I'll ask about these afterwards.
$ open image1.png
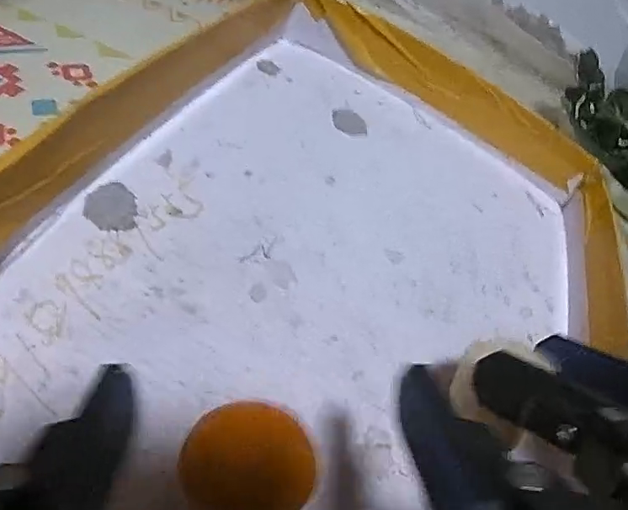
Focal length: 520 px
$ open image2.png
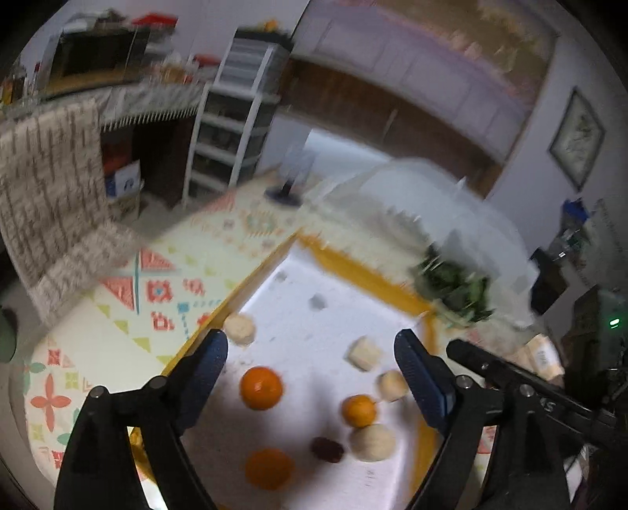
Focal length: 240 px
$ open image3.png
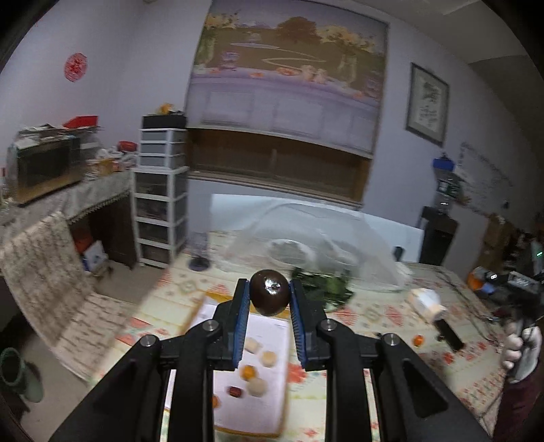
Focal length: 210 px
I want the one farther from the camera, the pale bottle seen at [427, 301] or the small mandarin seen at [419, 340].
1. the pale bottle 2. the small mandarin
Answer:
1. the pale bottle
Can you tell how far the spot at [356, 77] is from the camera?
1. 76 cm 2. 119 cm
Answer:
2. 119 cm
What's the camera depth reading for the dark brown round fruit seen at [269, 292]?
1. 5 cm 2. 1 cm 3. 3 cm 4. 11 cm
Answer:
4. 11 cm
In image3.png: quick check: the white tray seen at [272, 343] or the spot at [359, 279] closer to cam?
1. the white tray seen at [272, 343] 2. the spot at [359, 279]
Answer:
1. the white tray seen at [272, 343]
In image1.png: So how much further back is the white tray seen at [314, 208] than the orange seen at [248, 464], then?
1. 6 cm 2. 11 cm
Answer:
2. 11 cm
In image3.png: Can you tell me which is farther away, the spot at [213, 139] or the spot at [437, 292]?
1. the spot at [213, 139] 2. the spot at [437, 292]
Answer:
1. the spot at [213, 139]
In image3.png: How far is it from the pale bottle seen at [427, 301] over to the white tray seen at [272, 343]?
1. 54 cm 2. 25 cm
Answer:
1. 54 cm
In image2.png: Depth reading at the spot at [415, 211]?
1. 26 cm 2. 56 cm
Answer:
2. 56 cm
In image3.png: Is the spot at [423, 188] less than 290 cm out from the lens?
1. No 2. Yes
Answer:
2. Yes
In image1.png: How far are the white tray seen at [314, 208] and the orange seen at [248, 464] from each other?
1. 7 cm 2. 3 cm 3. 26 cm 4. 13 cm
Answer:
4. 13 cm
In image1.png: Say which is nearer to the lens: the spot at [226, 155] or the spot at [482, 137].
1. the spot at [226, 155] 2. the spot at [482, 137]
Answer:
1. the spot at [226, 155]
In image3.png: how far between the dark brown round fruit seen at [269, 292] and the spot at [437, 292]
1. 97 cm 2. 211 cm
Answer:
1. 97 cm
